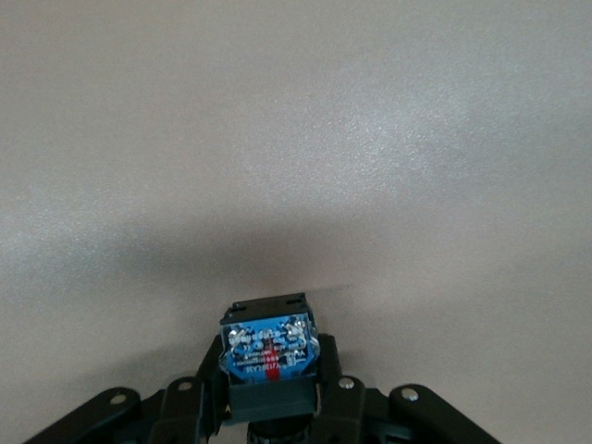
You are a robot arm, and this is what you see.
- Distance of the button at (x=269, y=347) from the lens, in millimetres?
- approximately 128 millimetres
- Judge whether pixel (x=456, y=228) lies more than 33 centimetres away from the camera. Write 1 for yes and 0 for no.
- 0
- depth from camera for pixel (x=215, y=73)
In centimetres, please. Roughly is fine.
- approximately 15 centimetres
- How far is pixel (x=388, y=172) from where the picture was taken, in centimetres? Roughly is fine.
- approximately 15 centimetres
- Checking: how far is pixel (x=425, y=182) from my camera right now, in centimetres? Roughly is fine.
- approximately 15 centimetres
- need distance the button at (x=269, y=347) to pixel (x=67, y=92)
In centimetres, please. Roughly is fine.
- approximately 14 centimetres
